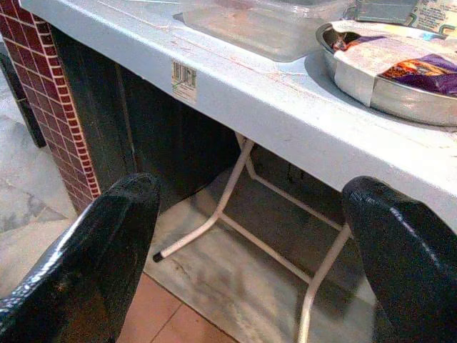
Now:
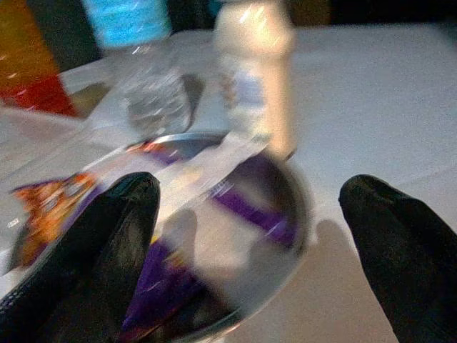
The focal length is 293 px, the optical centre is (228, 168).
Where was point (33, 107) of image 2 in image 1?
out of view
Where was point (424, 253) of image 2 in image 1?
on the gripper
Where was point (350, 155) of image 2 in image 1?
out of view
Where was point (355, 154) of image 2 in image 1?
out of view
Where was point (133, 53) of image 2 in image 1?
out of view
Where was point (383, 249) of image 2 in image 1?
on the gripper
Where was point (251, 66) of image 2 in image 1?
out of view
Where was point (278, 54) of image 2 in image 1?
out of view
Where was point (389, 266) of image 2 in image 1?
on the gripper
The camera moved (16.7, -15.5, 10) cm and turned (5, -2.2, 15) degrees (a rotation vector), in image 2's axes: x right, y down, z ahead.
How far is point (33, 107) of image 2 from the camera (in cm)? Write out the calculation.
Same point in image 1: out of view, so can't triangulate
Depth ≈ 29.5 cm
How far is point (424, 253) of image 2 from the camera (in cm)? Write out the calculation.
Same point in image 1: it moves with the camera, so can't triangulate
Depth ≈ 6.1 cm
